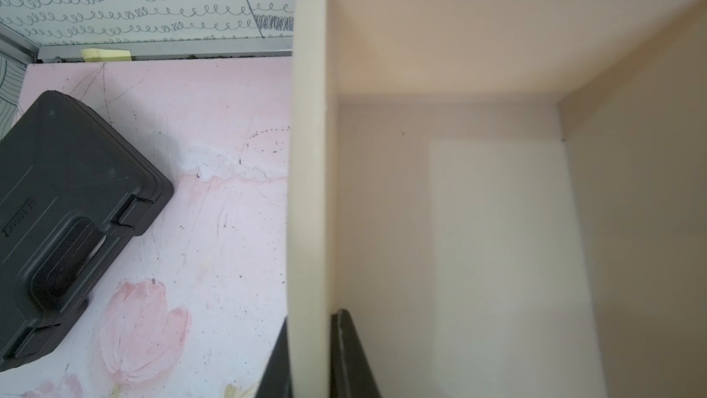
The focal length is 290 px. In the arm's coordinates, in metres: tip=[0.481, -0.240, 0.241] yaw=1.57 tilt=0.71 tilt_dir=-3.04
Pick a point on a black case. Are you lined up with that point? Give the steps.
Black case: pixel (65, 190)
Spot straight below the gripper: (315, 330)
Gap right in the picture ≈ -0.286 m
Gap up in the picture ≈ 0.080 m
Picture right, in the arm's axes = (cos(yaw), sin(yaw)) = (cos(1.57), sin(1.57)) = (0.001, 1.000)
Picture up, in the arm's axes = (-sin(yaw), cos(yaw)) = (-1.000, 0.001)
Move = gap right × picture right + gap up × picture up = -0.286 × (0.001, 1.000) + 0.080 × (-1.000, 0.001) = (-0.080, -0.286) m
New position = tip + move = (0.481, -0.240) + (-0.080, -0.286) = (0.401, -0.526) m
Length of the move = √((-0.080)² + (-0.286)²) = 0.297 m
Lined up (within 0.02 m)? 0.297 ≥ 0.02, so no
